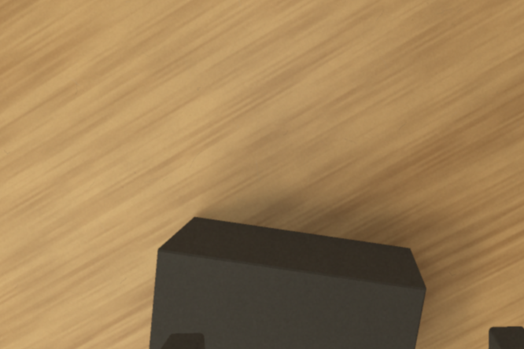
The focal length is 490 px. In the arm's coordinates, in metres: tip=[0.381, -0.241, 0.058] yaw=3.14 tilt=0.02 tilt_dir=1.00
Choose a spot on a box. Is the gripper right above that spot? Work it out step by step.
Box: pixel (285, 293)
Going straight down, the gripper lands at: (344, 211)
Offset right in the picture ≈ -0.027 m
Offset up in the picture ≈ -0.022 m
Picture right, in the arm's axes = (cos(yaw), sin(yaw)) = (cos(3.14), sin(3.14)) = (-1.000, 0.002)
Picture up, in the arm's axes = (-sin(yaw), cos(yaw)) = (-0.002, -1.000)
Move = offset right * picture right + offset up * picture up = -0.027 * (-1.000, 0.002) + (-0.022) * (-0.002, -1.000) = (0.027, 0.022) m
New position = tip + move = (0.381, -0.241) + (0.027, 0.022) = (0.408, -0.219) m
Length of the move = sqrt(0.027^2 + 0.022^2) = 0.035 m
Lined up (within 0.02 m)? 0.035 >= 0.02, so no
